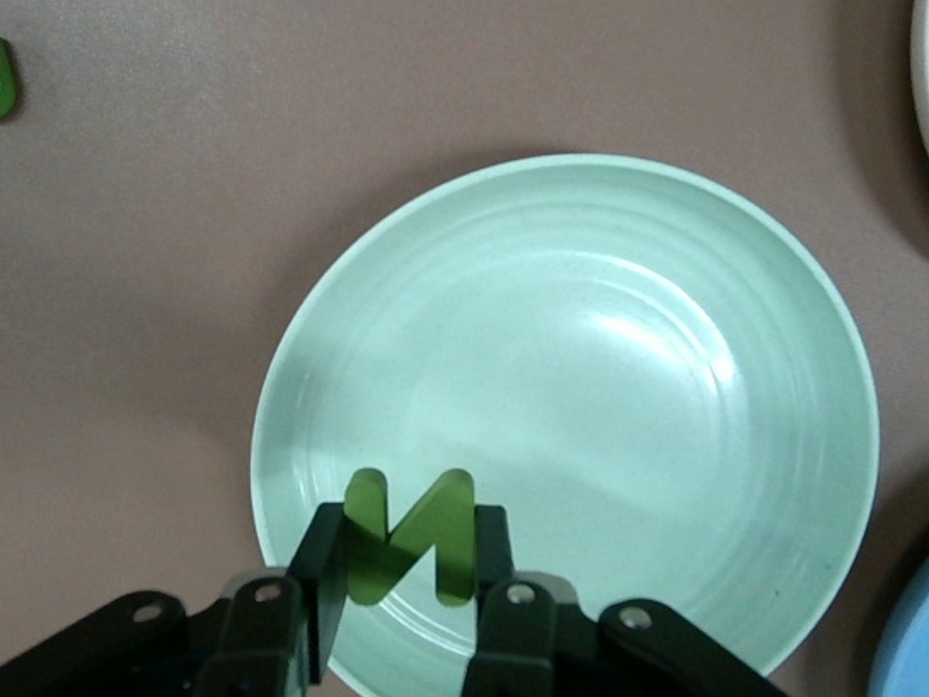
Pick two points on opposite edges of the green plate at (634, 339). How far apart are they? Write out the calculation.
True size ~ 19.1 cm
Edge pixels: (289, 326), (878, 456)
Size in pixels = sqrt((878 - 289)**2 + (456 - 326)**2) = 603 px
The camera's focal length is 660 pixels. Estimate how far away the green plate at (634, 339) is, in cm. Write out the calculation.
Distance = focal length * true size / size in pixels = 660 * 19.1 / 603 = 20.9 cm
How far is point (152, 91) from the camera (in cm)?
20.5
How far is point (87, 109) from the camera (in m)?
0.205
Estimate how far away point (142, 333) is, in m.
0.217
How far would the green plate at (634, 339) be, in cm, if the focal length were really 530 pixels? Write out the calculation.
Distance = focal length * true size / size in pixels = 530 * 19.1 / 603 = 16.8 cm
